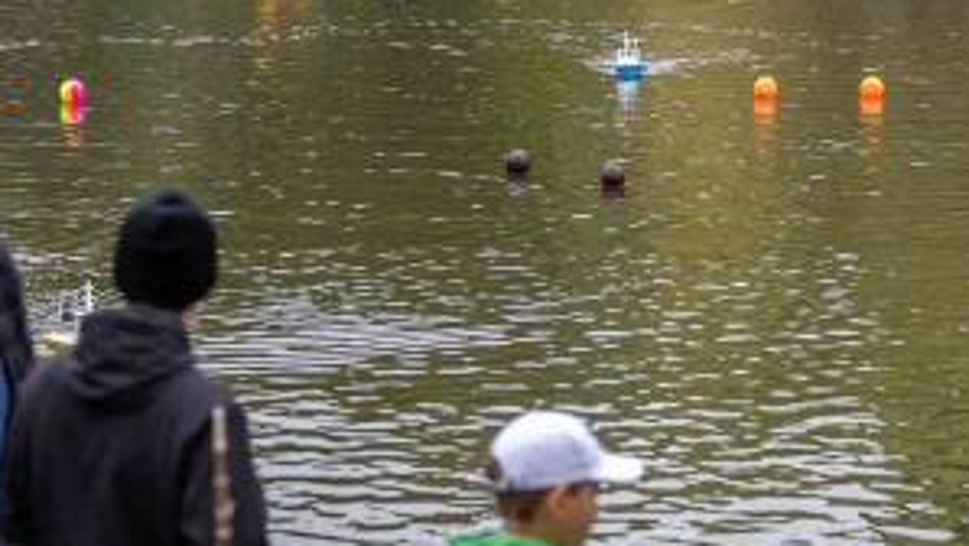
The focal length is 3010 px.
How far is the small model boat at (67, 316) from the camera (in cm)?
1519.1
